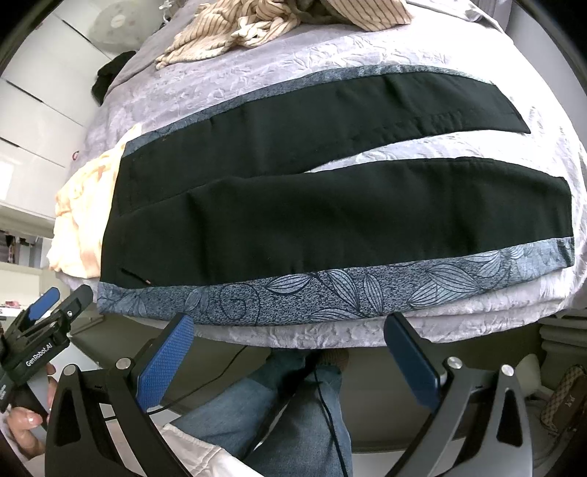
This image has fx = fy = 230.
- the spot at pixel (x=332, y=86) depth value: 27.3 cm
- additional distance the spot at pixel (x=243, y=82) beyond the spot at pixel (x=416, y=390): 26.3 cm
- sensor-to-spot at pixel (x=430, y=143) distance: 22.6 cm
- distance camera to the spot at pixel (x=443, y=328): 21.2 cm
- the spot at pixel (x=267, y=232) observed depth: 24.3 cm
